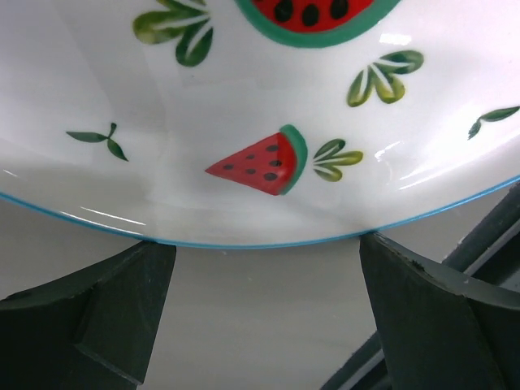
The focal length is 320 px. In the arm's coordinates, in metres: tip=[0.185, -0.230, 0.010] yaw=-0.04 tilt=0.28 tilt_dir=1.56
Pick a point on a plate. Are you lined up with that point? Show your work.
Plate: at (239, 123)
Where the gripper would land: (266, 236)
Gap right in the picture ≈ -0.007 m
Gap up in the picture ≈ 0.062 m
Picture right, in the arm's axes = (cos(yaw), sin(yaw)) = (cos(-0.04), sin(-0.04)) = (0.999, -0.040)
Picture up, in the arm's axes = (-sin(yaw), cos(yaw)) = (0.040, 0.999)
Move = gap right * picture right + gap up * picture up = -0.007 * (0.999, -0.040) + 0.062 * (0.040, 0.999) = (-0.005, 0.062) m
Target = tip + move = (0.185, -0.230) + (-0.005, 0.062) = (0.180, -0.168) m
Length of the move = sqrt((-0.005)^2 + 0.062^2) = 0.062 m
Lined up (within 0.02 m)? 0.062 >= 0.02, so no
